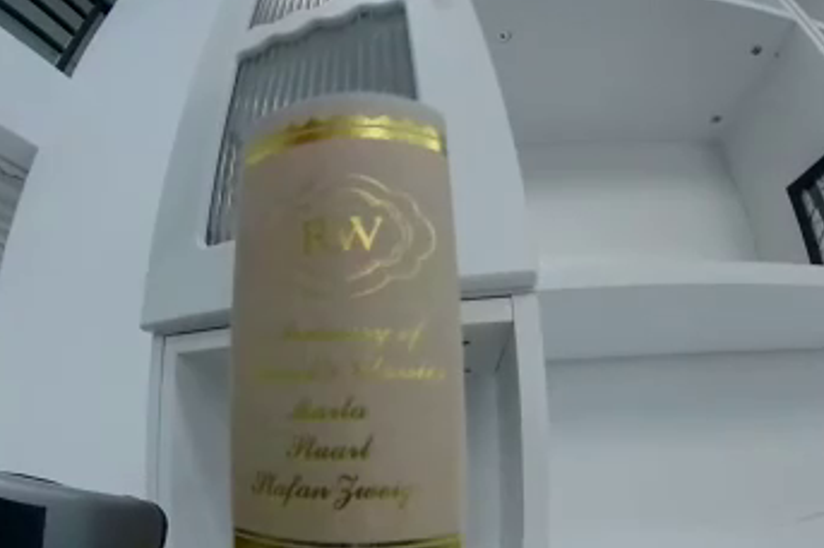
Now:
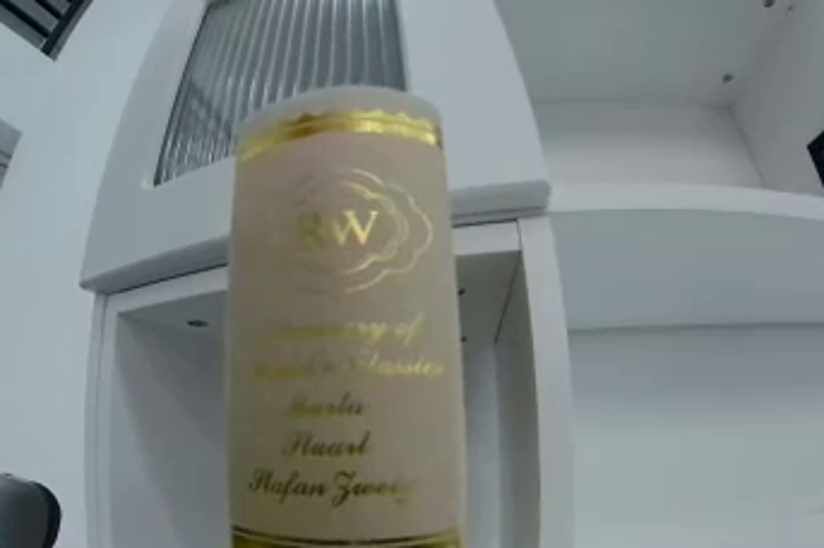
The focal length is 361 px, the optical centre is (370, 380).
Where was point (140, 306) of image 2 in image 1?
[199, 348]
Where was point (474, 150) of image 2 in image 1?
[474, 231]
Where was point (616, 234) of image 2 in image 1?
[591, 301]
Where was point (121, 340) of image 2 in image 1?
[181, 378]
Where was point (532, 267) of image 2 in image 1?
[521, 334]
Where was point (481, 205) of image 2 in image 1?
[479, 285]
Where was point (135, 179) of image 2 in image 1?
[188, 234]
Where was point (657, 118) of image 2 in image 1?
[647, 160]
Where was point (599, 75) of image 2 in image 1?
[594, 122]
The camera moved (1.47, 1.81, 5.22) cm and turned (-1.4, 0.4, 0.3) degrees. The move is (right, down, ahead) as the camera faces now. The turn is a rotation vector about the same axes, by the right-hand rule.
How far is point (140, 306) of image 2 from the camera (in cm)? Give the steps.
In image 1: (199, 348)
Lens distortion: too large to triangulate
Depth ≈ 21.5 cm
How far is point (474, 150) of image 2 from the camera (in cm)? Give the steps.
In image 1: (474, 231)
Lens distortion: too large to triangulate
Depth ≈ 14.4 cm
